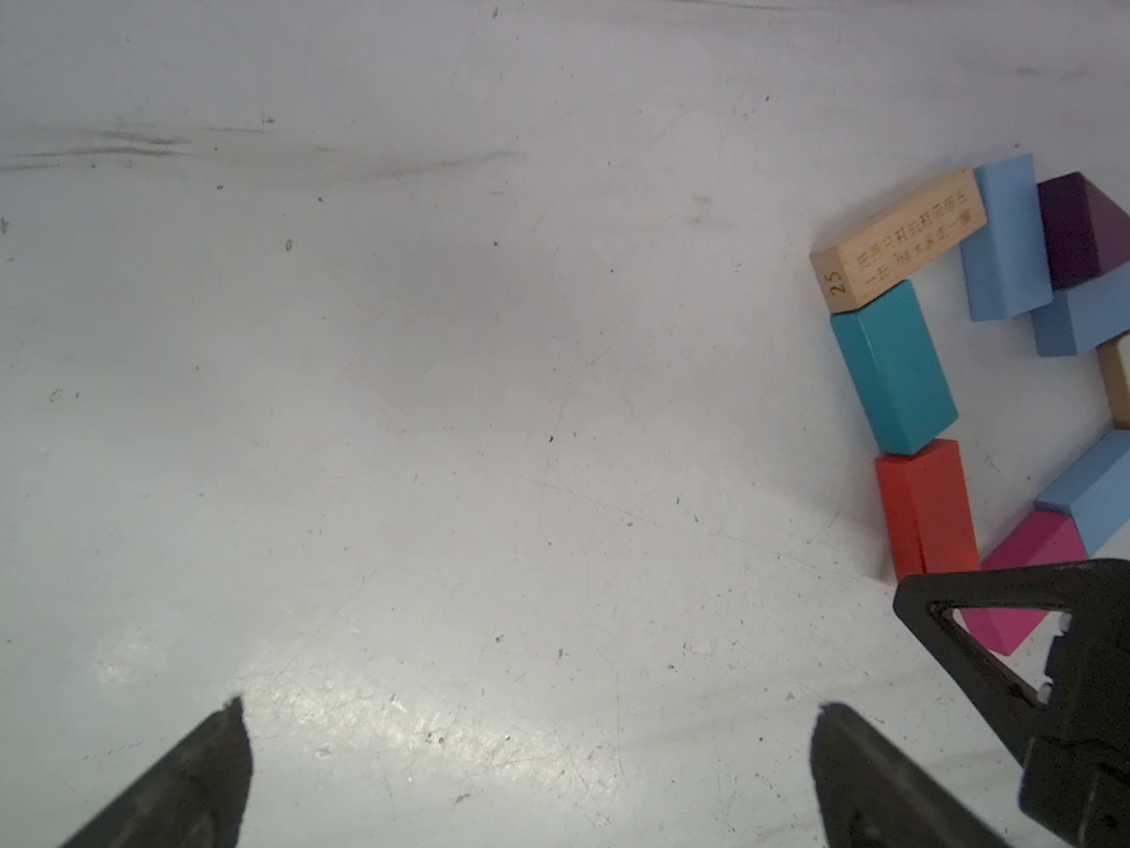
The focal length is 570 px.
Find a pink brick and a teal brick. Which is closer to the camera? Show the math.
Pink brick: at (1046, 542), depth ≈ 24.6 cm
Teal brick: at (884, 335), depth ≈ 21.8 cm
Depths: 21.8 < 24.6
Closer to the camera: teal brick
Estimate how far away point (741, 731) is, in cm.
22.8
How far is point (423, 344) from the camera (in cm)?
18.5
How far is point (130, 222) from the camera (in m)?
0.160
